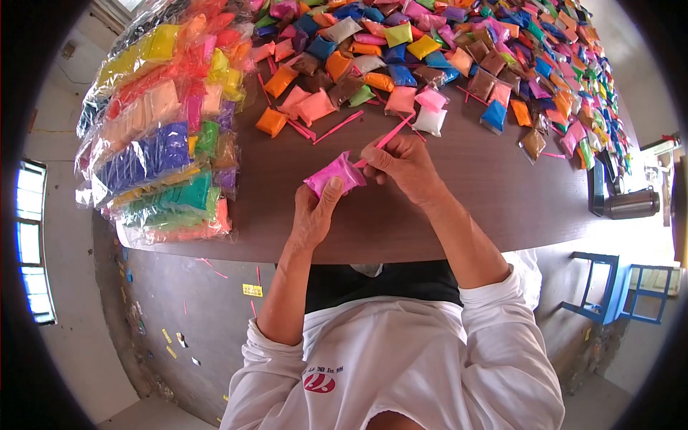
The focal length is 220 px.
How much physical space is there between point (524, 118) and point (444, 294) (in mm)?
424

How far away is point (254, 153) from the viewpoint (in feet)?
1.226

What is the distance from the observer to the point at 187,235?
0.332 meters

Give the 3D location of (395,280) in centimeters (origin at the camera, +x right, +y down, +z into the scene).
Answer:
(9.4, 15.8, 48.0)

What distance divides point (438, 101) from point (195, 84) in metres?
0.409

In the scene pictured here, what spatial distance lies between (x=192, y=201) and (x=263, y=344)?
248 mm

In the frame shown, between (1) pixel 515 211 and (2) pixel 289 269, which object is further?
(1) pixel 515 211

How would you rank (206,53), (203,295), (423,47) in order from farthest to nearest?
(203,295) → (423,47) → (206,53)

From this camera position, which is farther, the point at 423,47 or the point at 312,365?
the point at 423,47

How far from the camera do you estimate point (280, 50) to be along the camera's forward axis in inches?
14.65

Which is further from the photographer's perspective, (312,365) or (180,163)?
(312,365)

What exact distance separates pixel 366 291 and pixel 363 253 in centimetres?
14.3

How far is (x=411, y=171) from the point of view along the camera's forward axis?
25.8 centimetres

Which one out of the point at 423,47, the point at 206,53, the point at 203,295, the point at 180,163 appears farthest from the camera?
the point at 203,295

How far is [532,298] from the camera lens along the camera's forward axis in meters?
0.585

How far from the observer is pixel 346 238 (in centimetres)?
36.2

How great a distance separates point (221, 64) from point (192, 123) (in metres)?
0.143

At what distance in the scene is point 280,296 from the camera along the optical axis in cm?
30.3

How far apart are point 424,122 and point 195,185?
384 mm

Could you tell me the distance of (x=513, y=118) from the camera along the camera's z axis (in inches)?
13.57

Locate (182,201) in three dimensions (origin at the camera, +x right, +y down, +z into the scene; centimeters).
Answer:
(-26.4, -1.6, 25.9)

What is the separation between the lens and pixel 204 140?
264mm

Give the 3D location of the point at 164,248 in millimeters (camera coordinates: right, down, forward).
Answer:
(-456, 89, 371)
